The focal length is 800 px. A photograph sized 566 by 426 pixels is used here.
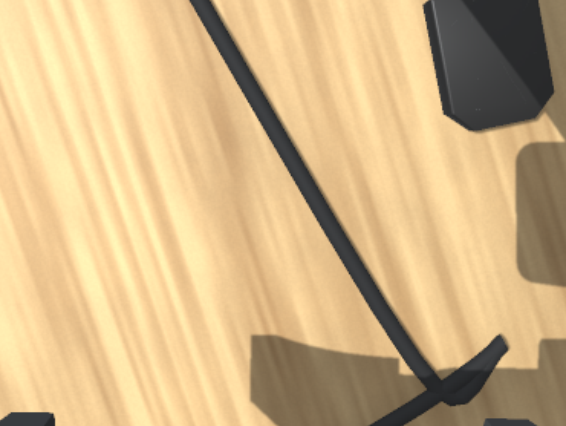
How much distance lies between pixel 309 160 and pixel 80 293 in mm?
77

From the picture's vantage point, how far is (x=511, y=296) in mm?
237

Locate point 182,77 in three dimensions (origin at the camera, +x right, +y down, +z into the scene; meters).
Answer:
(-0.028, -0.038, 0.224)

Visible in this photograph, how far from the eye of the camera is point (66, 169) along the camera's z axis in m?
0.23

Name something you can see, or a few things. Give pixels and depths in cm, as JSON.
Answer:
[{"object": "plug", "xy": [487, 40], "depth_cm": 21.6}]

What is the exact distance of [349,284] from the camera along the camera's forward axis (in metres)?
0.23

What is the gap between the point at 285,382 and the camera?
0.781 ft

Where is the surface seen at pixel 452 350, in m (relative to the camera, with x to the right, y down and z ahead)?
(0.050, 0.040, 0.239)

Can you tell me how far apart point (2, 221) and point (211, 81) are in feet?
0.24

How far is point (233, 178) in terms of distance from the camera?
0.23m

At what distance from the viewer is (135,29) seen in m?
0.22

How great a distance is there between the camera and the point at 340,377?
238 mm

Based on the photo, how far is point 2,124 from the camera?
224 millimetres
